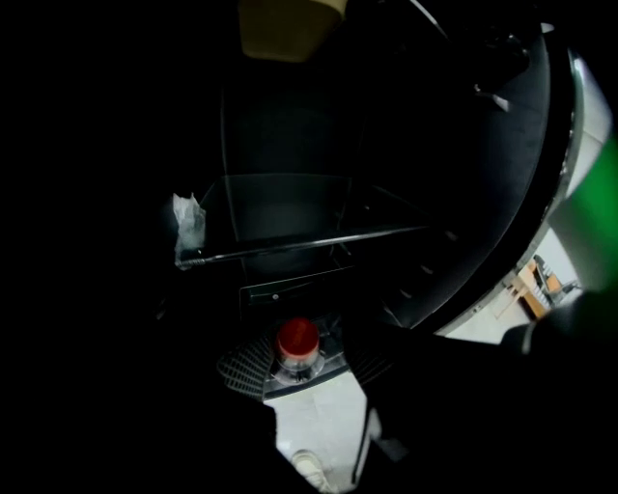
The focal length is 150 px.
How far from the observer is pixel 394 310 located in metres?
0.296

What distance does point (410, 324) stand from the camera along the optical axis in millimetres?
260

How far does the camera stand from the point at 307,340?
3.26 inches

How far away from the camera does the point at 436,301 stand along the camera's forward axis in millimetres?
207

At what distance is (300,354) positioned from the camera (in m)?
0.077

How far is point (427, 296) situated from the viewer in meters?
0.223
